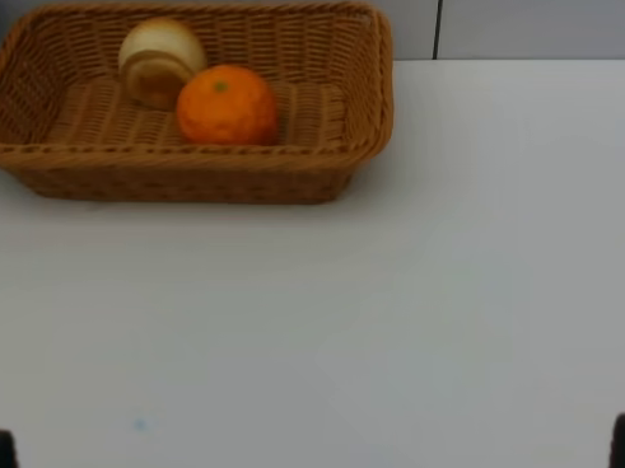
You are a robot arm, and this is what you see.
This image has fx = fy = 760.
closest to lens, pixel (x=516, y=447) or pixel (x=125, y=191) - Pixel (x=516, y=447).
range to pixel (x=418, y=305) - 476 mm.
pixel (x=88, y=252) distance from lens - 517 mm.
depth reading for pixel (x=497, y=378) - 436 mm.
